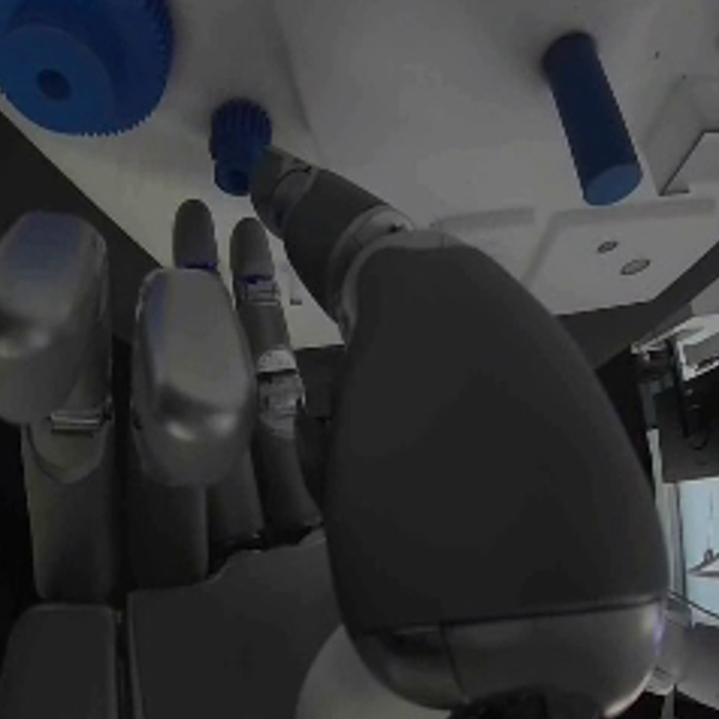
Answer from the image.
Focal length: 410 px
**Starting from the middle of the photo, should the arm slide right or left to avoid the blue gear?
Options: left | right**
right

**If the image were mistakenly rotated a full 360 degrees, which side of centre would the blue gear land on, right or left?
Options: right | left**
left

